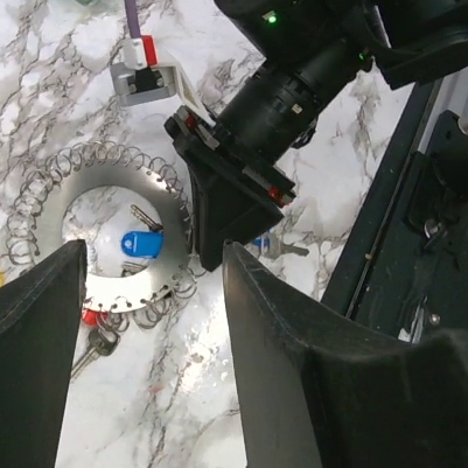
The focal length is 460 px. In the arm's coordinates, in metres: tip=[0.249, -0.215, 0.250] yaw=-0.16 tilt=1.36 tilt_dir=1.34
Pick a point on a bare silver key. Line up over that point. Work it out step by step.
Bare silver key: at (100, 346)
Where the gripper would land: (79, 351)
Offset right in the picture ≈ 0.015 m
Offset up in the picture ≈ 0.005 m
Picture right, in the arm's axes = (cos(yaw), sin(yaw)) = (cos(-0.16), sin(-0.16)) = (0.987, -0.159)
Picture up, in the arm's axes = (-sin(yaw), cos(yaw)) = (0.159, 0.987)
Move = offset right × picture right + offset up × picture up = 0.015 × (0.987, -0.159) + 0.005 × (0.159, 0.987) = (0.016, 0.003) m
New position = tip + move = (0.249, -0.215) + (0.016, 0.003) = (0.265, -0.212) m
Distance to move = √(0.016² + 0.003²) = 0.016 m
Lined up to begin with (within 0.02 m)? 0.016 < 0.02, so yes
